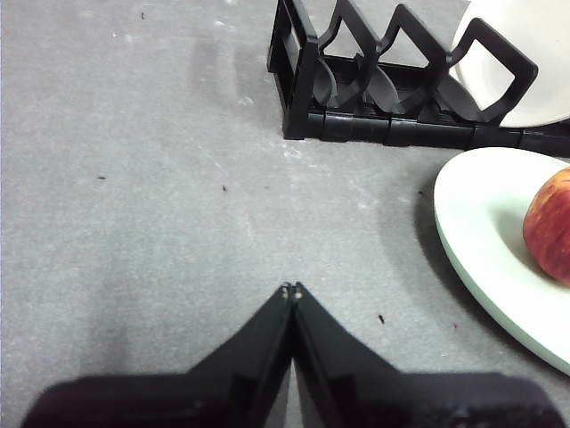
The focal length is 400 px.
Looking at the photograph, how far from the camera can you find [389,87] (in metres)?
0.35

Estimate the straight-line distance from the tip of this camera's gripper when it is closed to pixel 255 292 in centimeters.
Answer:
8.4

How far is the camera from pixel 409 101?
1.098 feet

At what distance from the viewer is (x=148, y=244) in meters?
0.22

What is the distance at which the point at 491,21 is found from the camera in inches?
15.88

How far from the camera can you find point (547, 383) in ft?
0.69

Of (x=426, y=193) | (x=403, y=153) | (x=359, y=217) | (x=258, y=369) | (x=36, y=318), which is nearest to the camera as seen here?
(x=258, y=369)

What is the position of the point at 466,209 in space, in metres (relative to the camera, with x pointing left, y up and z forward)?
(-0.124, 0.003, 0.289)

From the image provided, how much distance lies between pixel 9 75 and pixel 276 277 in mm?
255

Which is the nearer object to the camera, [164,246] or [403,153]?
[164,246]

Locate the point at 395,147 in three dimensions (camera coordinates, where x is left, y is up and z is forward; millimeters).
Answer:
(-88, 56, 340)

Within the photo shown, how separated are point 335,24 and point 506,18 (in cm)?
17.8

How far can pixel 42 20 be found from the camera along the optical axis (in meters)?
0.36

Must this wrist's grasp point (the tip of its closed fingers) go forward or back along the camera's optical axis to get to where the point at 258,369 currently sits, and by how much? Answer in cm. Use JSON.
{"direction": "back", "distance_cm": 5.3}

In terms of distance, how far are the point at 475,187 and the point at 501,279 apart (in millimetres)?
81

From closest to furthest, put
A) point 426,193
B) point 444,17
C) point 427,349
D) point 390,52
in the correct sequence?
point 427,349 < point 426,193 < point 390,52 < point 444,17

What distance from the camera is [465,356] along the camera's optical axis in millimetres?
212

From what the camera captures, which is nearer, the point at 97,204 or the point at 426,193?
the point at 97,204

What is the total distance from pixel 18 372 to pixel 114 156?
14.1 cm

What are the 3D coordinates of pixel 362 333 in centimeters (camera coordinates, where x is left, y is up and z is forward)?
(-3.6, -6.2, 20.9)

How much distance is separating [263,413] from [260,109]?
0.29 m

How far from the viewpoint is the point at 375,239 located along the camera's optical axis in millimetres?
259

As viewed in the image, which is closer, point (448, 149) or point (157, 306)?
point (157, 306)

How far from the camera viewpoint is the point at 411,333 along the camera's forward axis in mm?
216

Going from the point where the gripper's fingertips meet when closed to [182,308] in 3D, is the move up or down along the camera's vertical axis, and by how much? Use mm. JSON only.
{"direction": "down", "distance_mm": 19}

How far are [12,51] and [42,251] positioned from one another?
212 mm

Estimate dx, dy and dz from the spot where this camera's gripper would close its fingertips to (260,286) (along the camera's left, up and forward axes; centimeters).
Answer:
(1.7, -1.2, 8.4)
